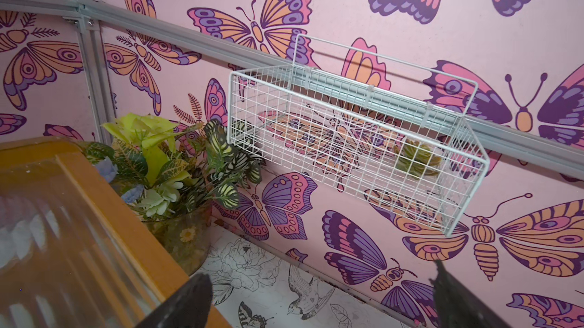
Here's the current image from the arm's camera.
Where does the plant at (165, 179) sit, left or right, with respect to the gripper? left
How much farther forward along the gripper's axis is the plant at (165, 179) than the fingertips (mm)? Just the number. 262
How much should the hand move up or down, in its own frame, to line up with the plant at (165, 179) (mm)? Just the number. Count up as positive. -118
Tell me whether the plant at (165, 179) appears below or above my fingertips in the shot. above
